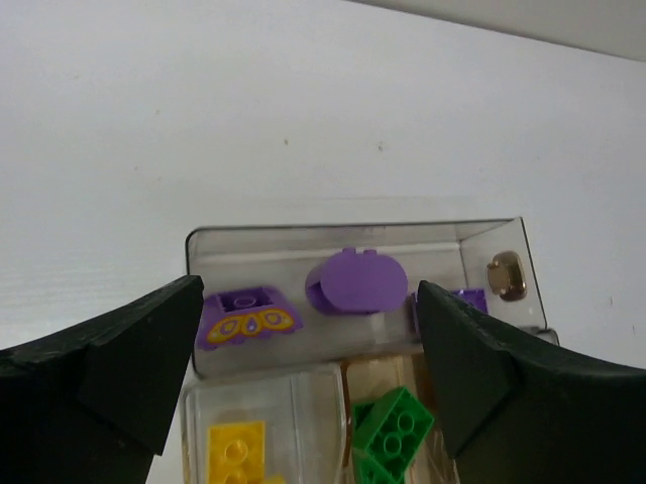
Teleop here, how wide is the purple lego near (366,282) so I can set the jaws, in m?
About 0.040 m across.
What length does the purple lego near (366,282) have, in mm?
68 mm end to end.
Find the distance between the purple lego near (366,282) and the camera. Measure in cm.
About 25.8 cm.
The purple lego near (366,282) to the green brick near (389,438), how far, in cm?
About 9.6 cm apart.
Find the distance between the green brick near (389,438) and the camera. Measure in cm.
24.1 cm from the camera.
